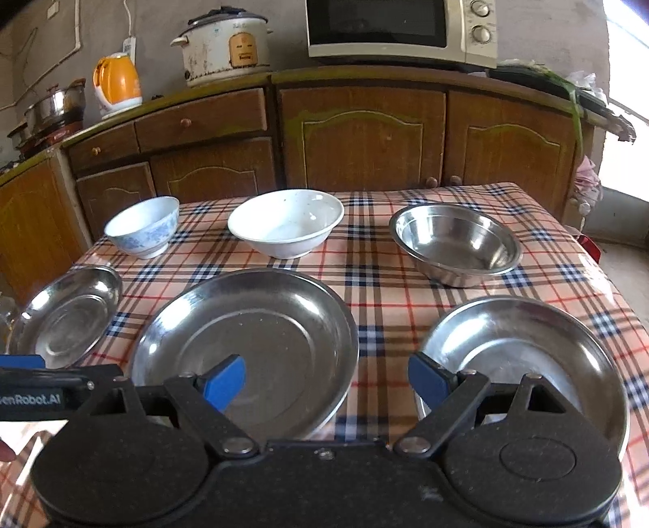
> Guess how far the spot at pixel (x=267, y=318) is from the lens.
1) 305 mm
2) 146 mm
1
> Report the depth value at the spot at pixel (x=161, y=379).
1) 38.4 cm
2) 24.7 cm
2
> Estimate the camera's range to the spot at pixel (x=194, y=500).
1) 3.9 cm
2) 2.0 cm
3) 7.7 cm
1
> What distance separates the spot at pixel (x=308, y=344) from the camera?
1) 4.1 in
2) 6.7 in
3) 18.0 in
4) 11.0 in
4
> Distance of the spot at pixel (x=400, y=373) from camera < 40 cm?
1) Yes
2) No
1
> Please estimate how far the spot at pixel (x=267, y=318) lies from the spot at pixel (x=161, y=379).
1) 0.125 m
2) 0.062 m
1
